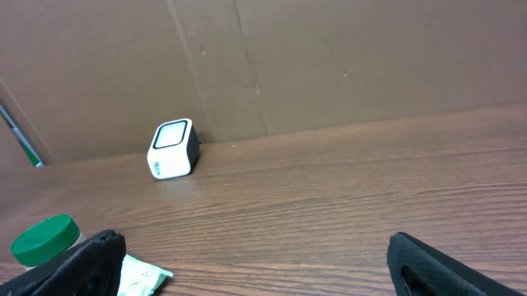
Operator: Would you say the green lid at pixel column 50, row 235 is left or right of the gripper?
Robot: Left
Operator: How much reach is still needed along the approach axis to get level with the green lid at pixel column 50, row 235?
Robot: About 17.5 cm
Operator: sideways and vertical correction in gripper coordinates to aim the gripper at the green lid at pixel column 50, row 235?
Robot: Left by 25.8 cm / down by 16.2 cm
